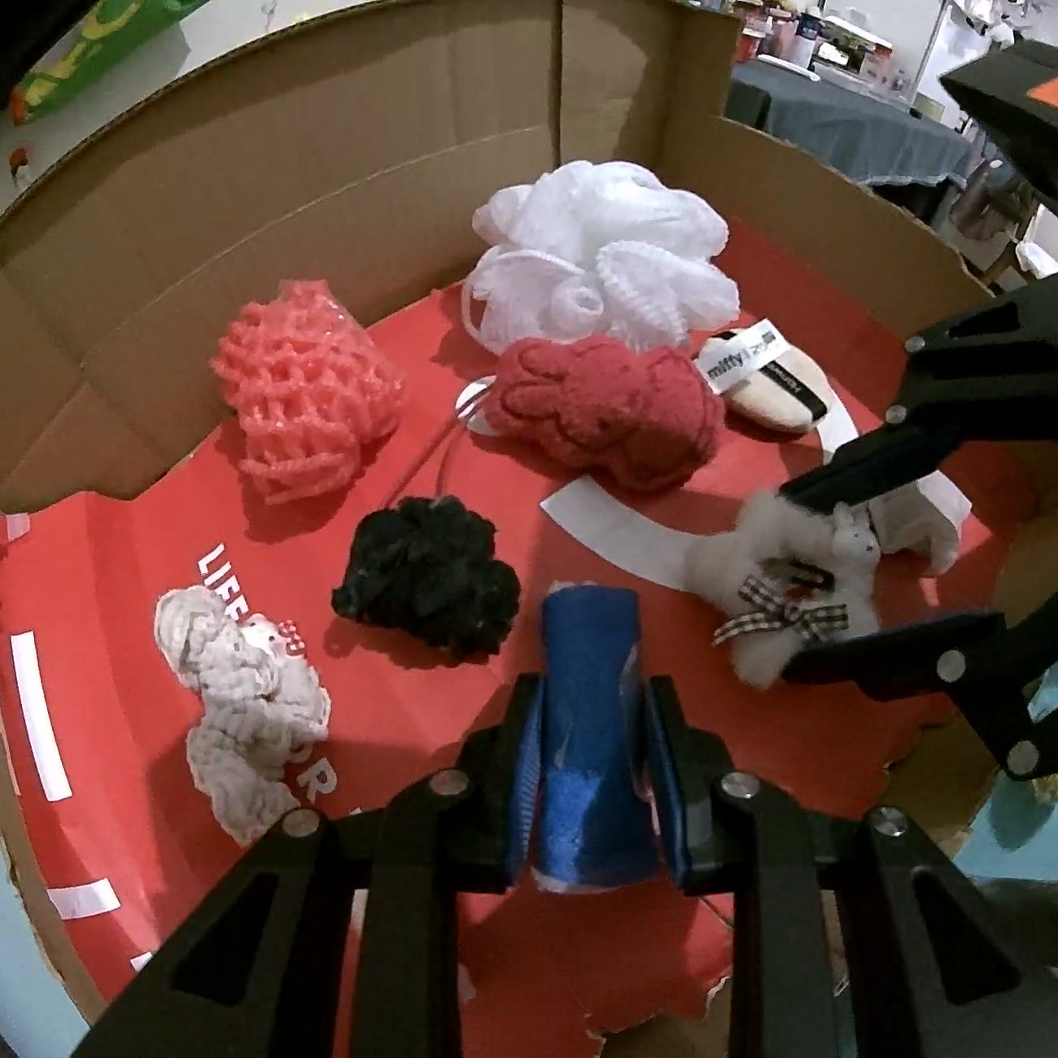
(1) The fluffy white plush bunny clip would linger in the frame longest under a pan in which direction, right or left?
Solution: right
(2) A guess about which side of the red bunny-shaped sponge the knitted grey scrunchie is on turned out incorrect. Which side was guessed, right or left?
Solution: right
(3) To blur out the knitted grey scrunchie for privacy, which half of the image can stay sharp, right or left?
Solution: right
(4) If the fluffy white plush bunny clip were slid sideways to the farther side edge of the photo, which edge would it reach, right or left?
Solution: left
